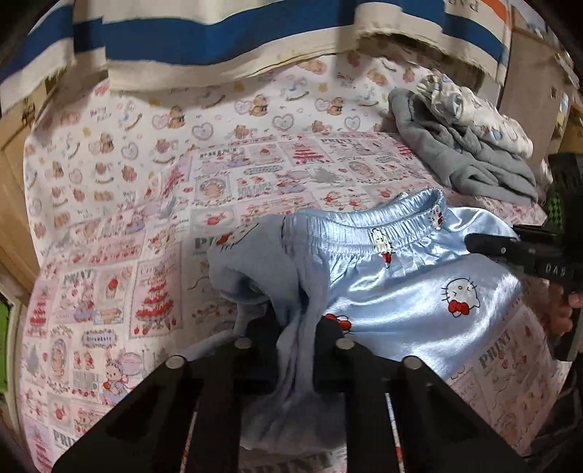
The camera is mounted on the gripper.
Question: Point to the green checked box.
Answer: I can't tell, because I don't see any green checked box.

